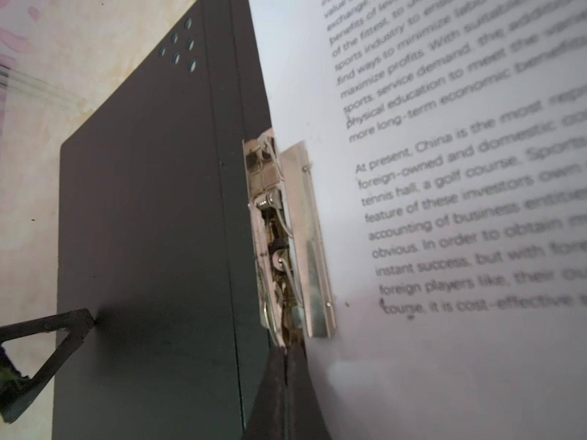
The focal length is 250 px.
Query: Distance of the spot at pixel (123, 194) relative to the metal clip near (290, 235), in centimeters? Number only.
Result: 13.6
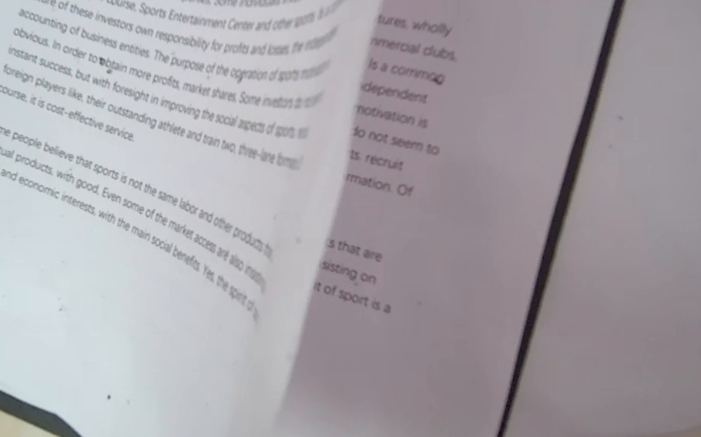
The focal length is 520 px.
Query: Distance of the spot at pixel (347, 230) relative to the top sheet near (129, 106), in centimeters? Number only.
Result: 7.9
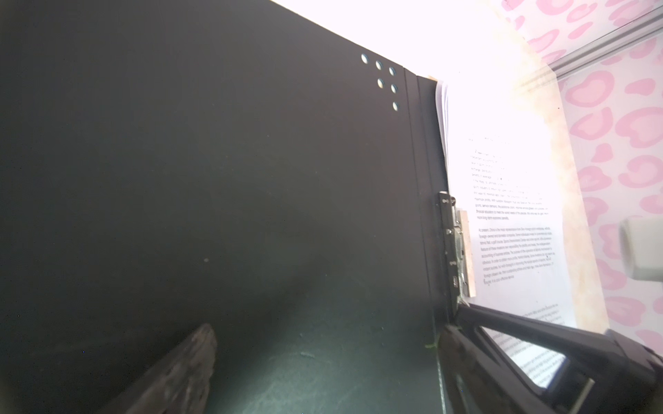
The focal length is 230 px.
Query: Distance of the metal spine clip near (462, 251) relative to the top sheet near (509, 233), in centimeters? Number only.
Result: 10.8
